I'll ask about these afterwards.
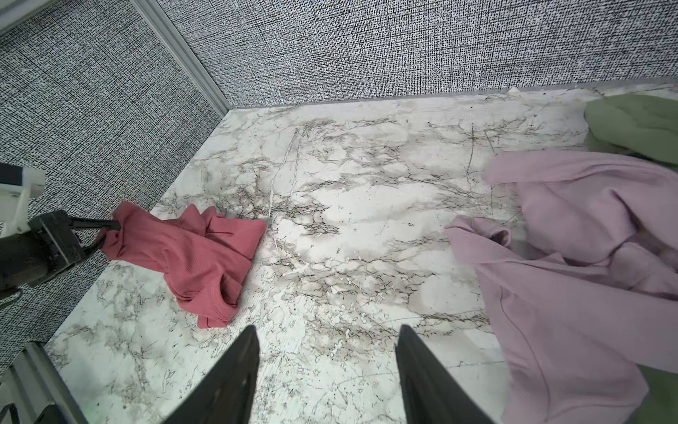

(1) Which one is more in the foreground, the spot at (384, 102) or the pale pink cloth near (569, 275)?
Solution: I'd say the pale pink cloth near (569, 275).
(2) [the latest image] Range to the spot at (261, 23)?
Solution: 53.5 centimetres, roughly.
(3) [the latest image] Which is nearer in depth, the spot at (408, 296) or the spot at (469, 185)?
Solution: The spot at (408, 296) is nearer the lens.
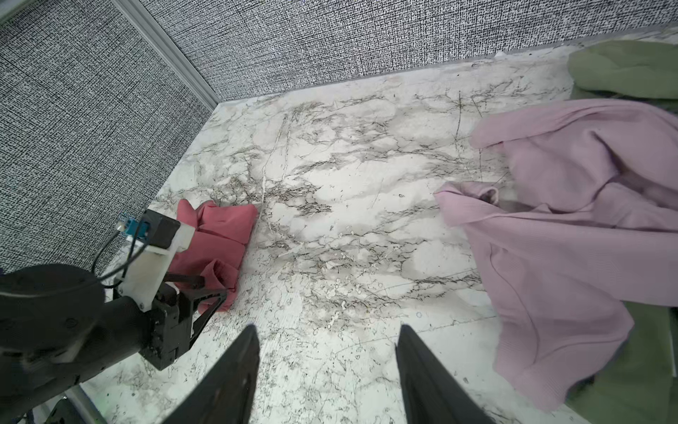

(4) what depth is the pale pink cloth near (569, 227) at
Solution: Approximately 19.0 centimetres.
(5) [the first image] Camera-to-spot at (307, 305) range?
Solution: Roughly 34.5 centimetres from the viewpoint.
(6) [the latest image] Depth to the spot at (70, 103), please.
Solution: Roughly 54.3 centimetres.
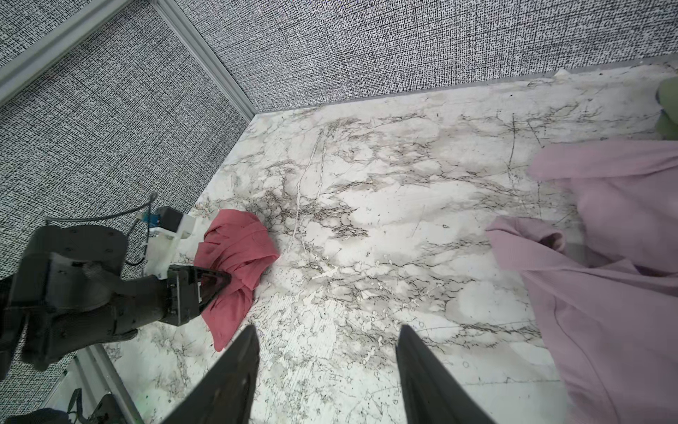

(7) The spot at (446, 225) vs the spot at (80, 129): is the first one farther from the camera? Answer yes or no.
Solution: no
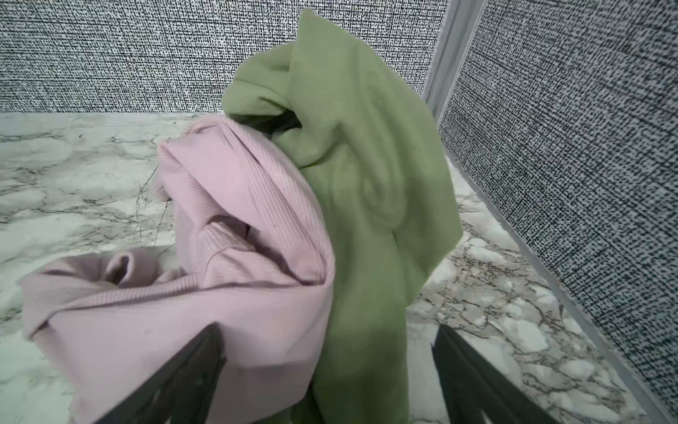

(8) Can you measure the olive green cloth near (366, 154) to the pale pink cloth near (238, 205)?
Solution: About 6.2 centimetres, straight-line.
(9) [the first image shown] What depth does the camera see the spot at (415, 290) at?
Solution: About 30.5 centimetres.
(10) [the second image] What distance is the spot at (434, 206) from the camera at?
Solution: Around 32.8 centimetres.
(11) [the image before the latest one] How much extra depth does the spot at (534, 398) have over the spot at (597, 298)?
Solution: The spot at (534, 398) sits 2.9 centimetres further back.
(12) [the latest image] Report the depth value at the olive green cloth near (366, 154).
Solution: Around 11.1 centimetres.
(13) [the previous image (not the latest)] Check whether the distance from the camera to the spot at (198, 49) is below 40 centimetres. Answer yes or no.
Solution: no
